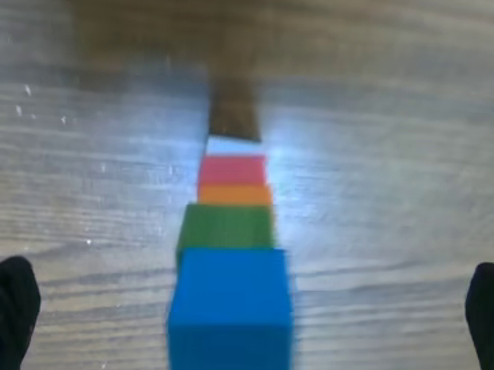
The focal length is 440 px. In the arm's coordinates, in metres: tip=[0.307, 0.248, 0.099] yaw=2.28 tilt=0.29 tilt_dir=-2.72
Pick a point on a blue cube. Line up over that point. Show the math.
Blue cube: at (232, 311)
Where the gripper would land: (253, 256)
Gap right in the image ≈ -0.005 m
Gap up in the image ≈ -0.005 m
Image right, in the arm's axes = (cos(yaw), sin(yaw)) = (cos(2.28), sin(2.28)) = (-0.651, 0.759)
Image up, in the arm's axes = (-sin(yaw), cos(yaw)) = (-0.759, -0.651)
Move = gap right × image right + gap up × image up = -0.005 × (-0.651, 0.759) + (-0.005) × (-0.759, -0.651) = (0.007, -0.001) m
New position = tip + move = (0.307, 0.248) + (0.007, -0.001) = (0.314, 0.247) m
Distance to move = √(0.007² + (-0.001)²) = 0.007 m
Lined up before the move (within 0.02 m)? 0.007 < 0.02, so yes
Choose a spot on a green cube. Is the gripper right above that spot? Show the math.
Green cube: at (220, 226)
Where the gripper would land: (253, 256)
Gap right in the image ≈ -0.010 m
Gap up in the image ≈ -0.002 m
Image right, in the arm's axes = (cos(yaw), sin(yaw)) = (cos(2.28), sin(2.28)) = (-0.651, 0.759)
Image up, in the arm's axes = (-sin(yaw), cos(yaw)) = (-0.759, -0.651)
Move = gap right × image right + gap up × image up = -0.010 × (-0.651, 0.759) + (-0.002) × (-0.759, -0.651) = (0.008, -0.006) m
New position = tip + move = (0.307, 0.248) + (0.008, -0.006) = (0.315, 0.242) m
Distance to move = √(0.008² + (-0.006)²) = 0.010 m
Lined up (within 0.02 m)? 0.010 < 0.02, so yes
